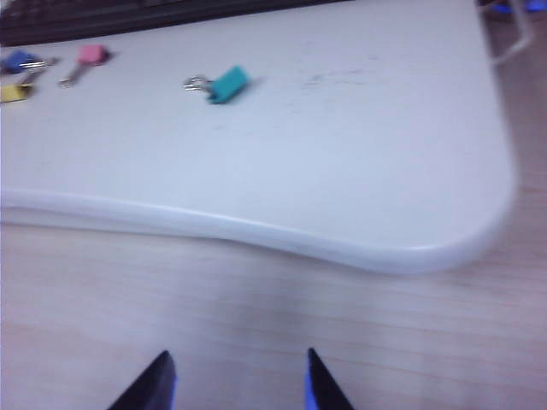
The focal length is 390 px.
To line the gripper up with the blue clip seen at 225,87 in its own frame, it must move 0.7 inches up.
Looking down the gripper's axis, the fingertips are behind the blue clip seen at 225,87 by 7.1 inches.
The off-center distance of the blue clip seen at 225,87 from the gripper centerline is 1.1 inches left.
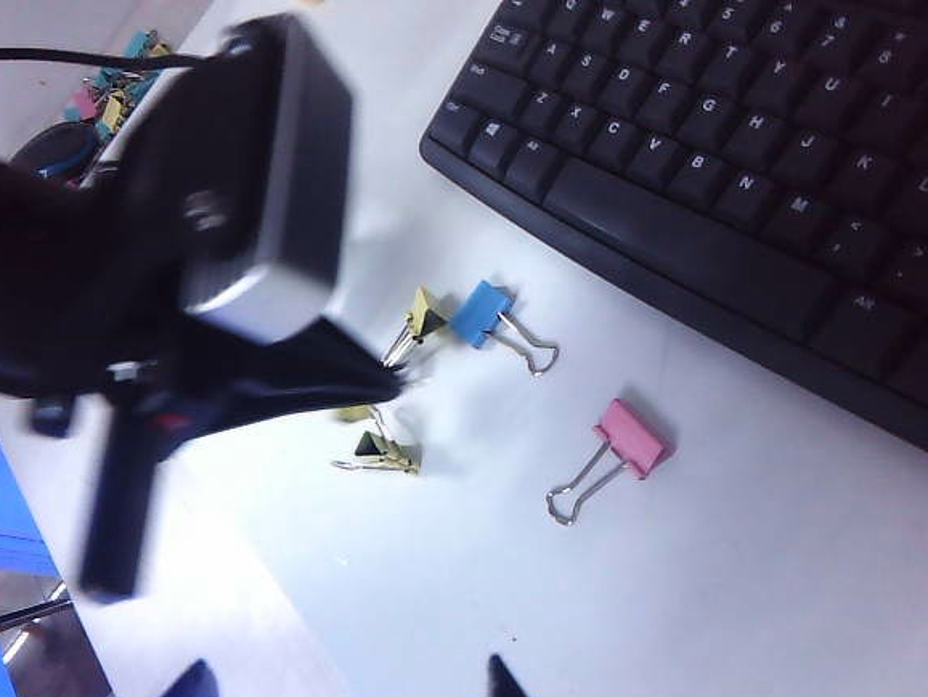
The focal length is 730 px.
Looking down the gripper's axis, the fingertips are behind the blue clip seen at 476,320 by 8.3 inches.
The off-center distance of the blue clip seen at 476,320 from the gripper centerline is 1.0 inches right.
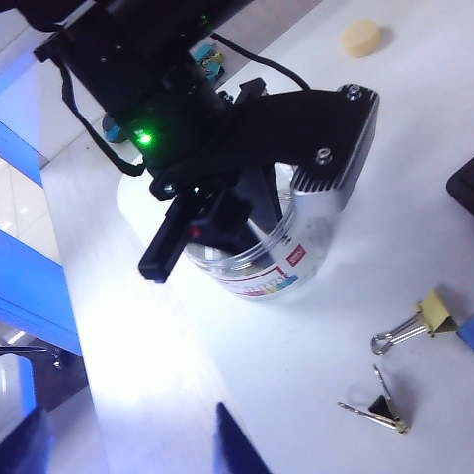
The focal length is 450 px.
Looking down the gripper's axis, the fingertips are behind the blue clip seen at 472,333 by 4.8 inches.
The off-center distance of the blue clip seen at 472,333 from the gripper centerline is 6.6 inches right.
